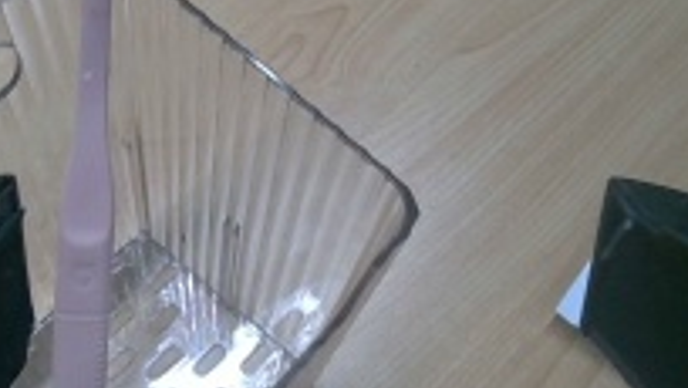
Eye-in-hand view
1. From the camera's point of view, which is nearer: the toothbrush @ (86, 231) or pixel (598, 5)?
Going with the toothbrush @ (86, 231).
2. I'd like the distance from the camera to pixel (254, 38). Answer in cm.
I'd estimate 30.1 cm.
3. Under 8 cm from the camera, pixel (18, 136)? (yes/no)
no
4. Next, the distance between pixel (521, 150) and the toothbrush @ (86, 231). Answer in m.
It's about 0.184 m.
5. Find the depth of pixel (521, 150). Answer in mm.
Looks like 290 mm.
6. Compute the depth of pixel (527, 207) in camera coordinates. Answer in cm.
It's 27.6 cm away.
